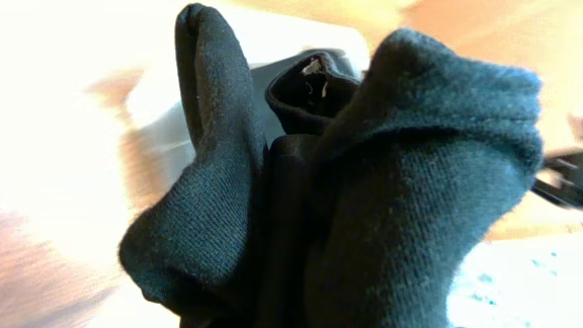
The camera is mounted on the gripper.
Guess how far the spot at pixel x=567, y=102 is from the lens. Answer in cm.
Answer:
80.1
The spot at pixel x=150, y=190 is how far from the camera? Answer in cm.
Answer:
34.5
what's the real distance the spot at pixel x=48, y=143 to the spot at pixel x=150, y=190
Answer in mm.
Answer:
98
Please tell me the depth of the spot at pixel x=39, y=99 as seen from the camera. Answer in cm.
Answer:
29.0
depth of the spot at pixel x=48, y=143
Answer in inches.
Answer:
11.3
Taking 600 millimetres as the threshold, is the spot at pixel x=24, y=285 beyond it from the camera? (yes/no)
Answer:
no
